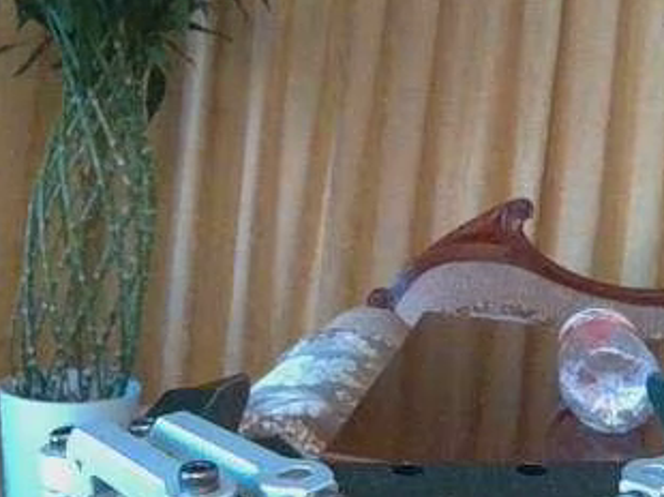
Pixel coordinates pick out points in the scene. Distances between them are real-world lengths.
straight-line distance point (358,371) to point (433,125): 1.3 m
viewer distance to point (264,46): 2.6 m
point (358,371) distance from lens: 1.5 m
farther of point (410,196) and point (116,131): Point (410,196)
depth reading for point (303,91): 2.6 m
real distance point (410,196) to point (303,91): 0.5 m
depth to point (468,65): 2.5 m
